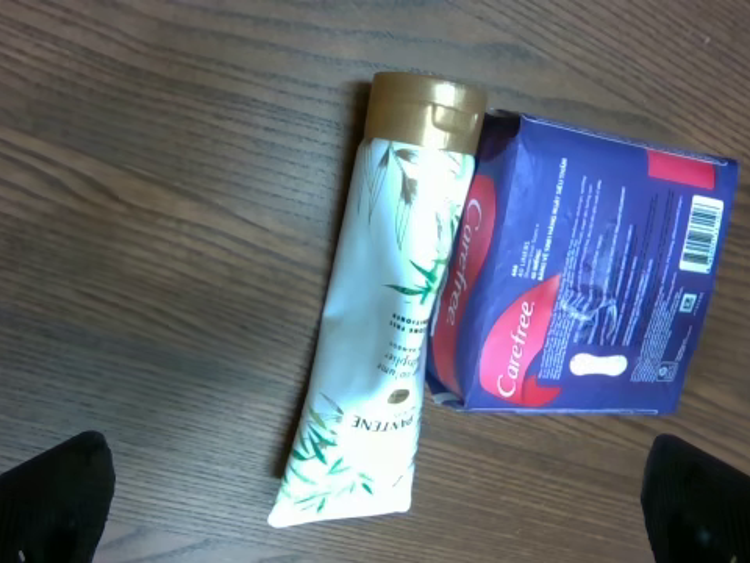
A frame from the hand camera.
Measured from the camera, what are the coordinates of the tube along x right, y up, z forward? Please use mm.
(-10, -84, 229)
